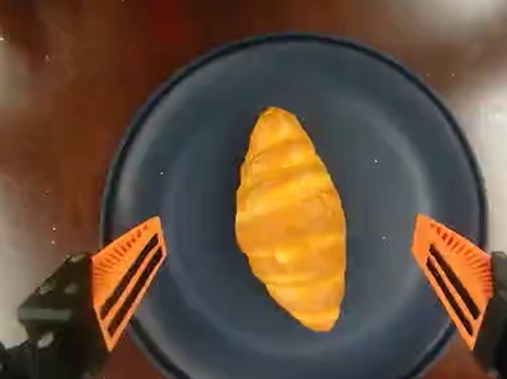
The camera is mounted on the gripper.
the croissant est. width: 6.7 cm
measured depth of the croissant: 18.0 cm
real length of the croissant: 12.5 cm
